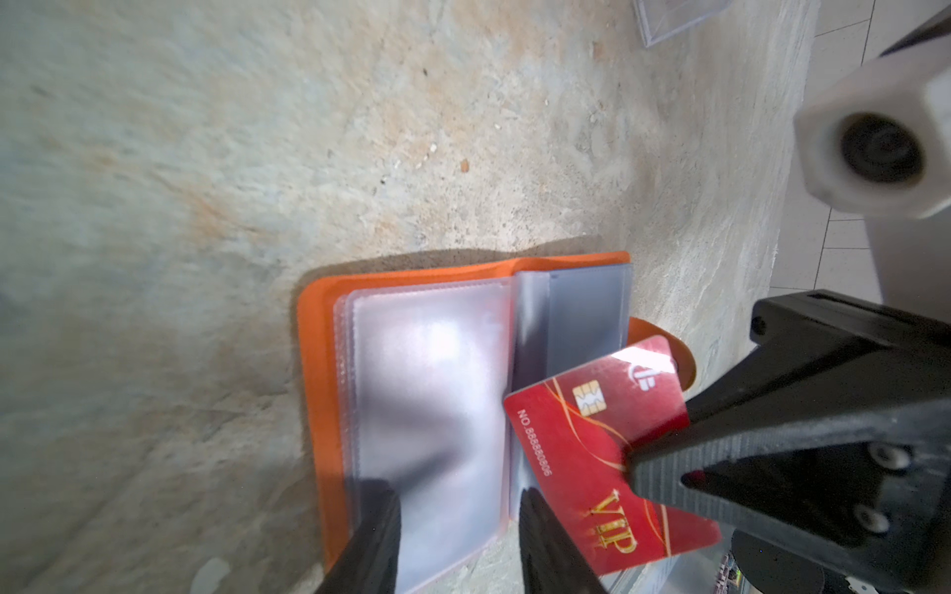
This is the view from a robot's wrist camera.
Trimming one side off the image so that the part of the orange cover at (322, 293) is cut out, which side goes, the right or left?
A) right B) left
B

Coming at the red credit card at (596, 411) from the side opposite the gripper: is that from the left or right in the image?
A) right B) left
A

